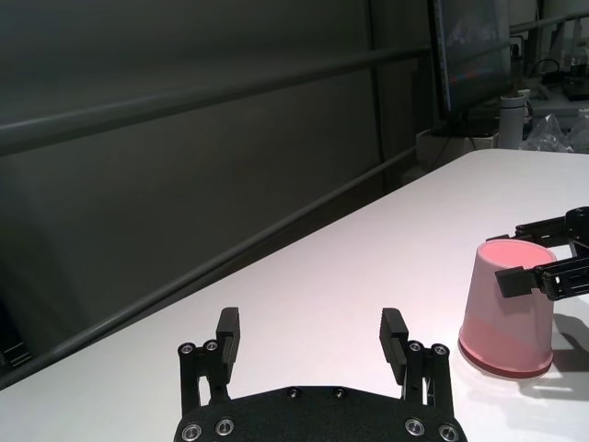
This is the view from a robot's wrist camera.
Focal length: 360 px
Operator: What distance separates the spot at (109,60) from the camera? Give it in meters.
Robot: That's 0.75 meters.
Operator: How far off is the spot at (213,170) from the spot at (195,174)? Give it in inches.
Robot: That's roughly 2 inches.
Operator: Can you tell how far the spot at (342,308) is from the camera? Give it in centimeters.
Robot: Approximately 39 centimeters.
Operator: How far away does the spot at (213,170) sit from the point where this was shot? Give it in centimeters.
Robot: Its depth is about 97 centimeters.
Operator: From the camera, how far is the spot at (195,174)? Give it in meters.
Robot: About 0.93 meters from the camera.
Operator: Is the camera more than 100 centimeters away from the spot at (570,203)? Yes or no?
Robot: no
